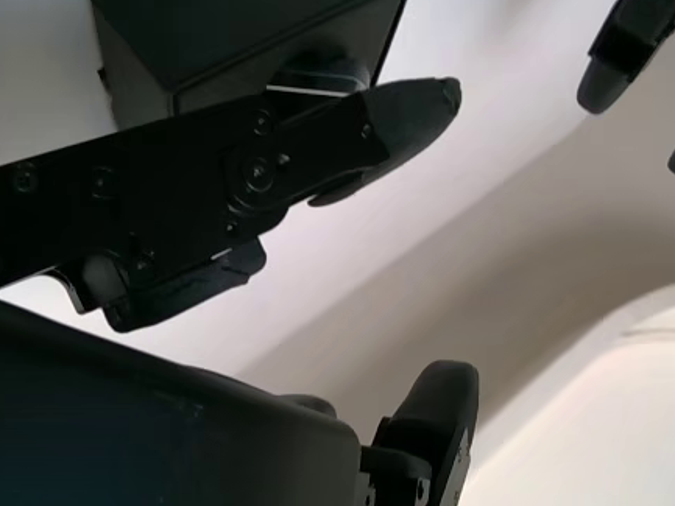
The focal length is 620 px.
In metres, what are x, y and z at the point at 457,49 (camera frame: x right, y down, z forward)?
(0.070, -0.120, 0.365)

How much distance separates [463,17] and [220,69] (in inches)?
8.78

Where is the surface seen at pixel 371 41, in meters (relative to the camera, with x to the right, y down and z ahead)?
(0.011, -0.067, 0.195)

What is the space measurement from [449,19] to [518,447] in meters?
0.599

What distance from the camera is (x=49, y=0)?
0.493 ft

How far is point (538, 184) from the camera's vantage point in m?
0.898

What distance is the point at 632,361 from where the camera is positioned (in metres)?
0.832

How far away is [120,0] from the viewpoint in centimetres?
15.7

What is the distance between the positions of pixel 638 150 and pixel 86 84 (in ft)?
3.057

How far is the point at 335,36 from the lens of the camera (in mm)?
178

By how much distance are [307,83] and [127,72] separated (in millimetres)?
51

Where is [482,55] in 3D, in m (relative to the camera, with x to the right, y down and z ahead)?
(0.094, -0.129, 0.406)

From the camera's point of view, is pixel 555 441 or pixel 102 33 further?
pixel 555 441

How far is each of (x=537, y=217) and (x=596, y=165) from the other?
13.3 centimetres

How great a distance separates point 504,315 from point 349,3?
28.24 inches

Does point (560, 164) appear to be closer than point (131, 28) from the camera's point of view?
No

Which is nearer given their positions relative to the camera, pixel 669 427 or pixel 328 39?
pixel 328 39

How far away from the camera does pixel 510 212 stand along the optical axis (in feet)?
2.877

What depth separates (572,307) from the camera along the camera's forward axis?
851 millimetres

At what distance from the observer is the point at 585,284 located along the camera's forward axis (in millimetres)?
864

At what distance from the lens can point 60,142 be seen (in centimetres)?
18.2
